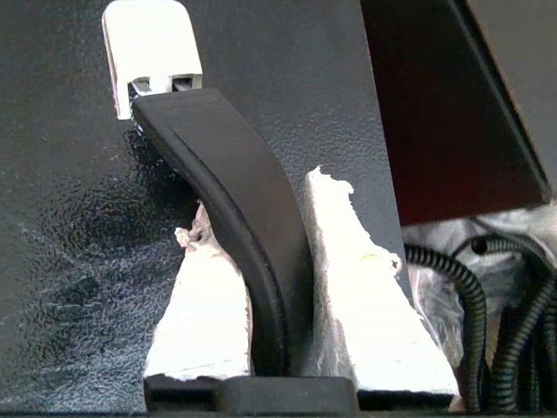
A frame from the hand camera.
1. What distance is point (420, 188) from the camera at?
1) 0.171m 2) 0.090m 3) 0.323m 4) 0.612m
3
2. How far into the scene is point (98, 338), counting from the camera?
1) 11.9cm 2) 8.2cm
1
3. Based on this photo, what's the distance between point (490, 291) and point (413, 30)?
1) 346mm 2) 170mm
1
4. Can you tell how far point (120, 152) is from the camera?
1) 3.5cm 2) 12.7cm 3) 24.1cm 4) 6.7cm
2
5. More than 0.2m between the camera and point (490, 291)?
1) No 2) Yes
2
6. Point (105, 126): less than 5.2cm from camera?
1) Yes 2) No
2
